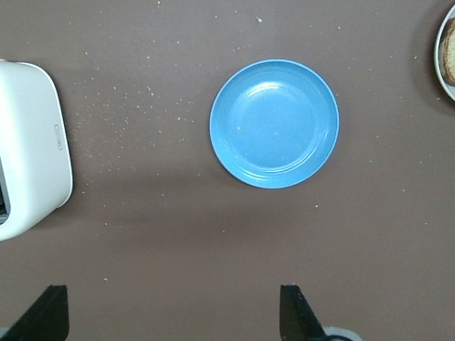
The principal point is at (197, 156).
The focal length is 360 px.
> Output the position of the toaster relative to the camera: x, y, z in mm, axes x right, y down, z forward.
(-226, -57, 409)
